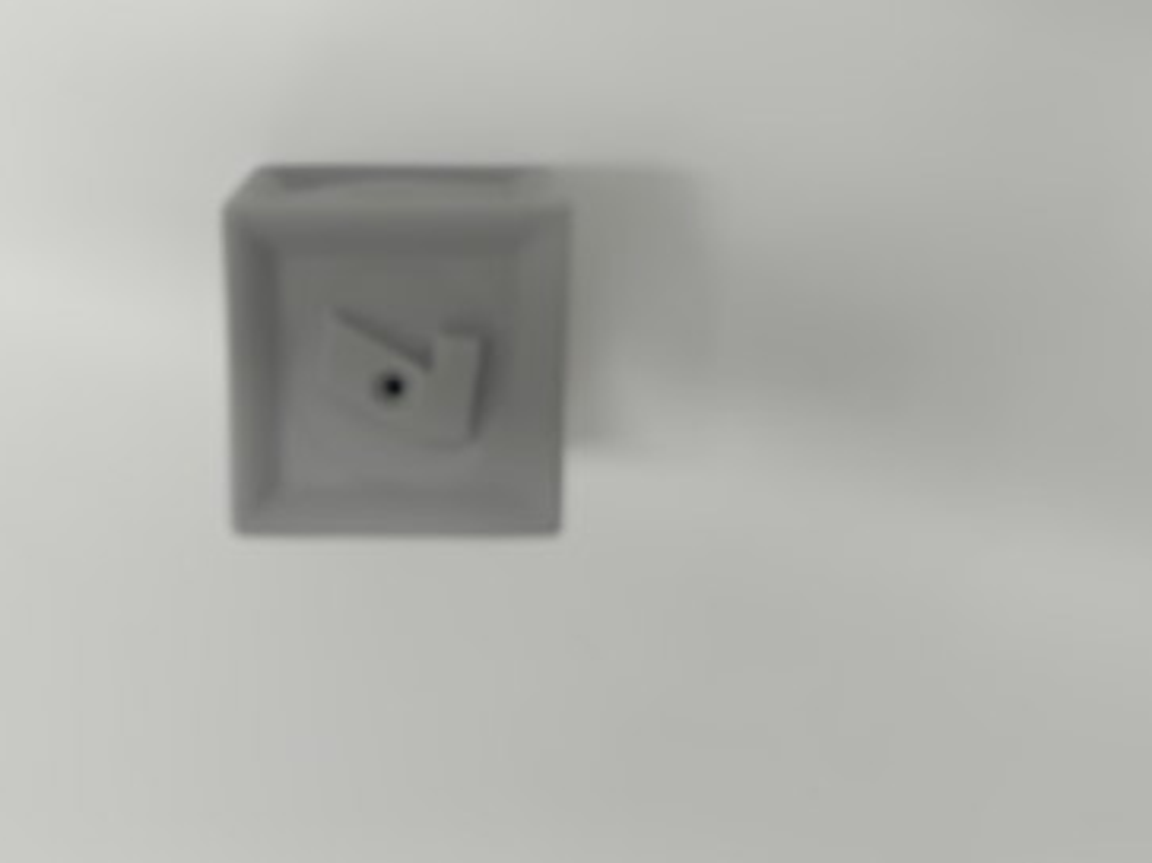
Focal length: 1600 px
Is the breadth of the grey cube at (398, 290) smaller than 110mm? Yes.
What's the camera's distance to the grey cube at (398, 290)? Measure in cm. 25.3cm.
